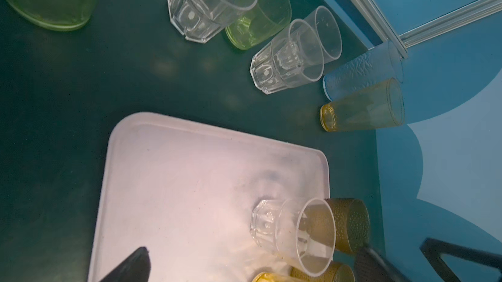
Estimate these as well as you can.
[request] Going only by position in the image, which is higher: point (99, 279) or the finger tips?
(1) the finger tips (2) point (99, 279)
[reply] (1) the finger tips
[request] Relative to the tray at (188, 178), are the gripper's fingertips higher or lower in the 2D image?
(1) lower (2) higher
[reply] (1) lower
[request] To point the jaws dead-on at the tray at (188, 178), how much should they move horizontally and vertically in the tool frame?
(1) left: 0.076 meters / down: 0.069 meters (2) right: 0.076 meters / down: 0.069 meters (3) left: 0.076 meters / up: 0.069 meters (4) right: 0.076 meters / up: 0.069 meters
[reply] (1) left: 0.076 meters / down: 0.069 meters
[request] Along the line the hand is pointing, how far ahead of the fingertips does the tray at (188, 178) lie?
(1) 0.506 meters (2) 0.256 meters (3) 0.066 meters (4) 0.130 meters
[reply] (4) 0.130 meters
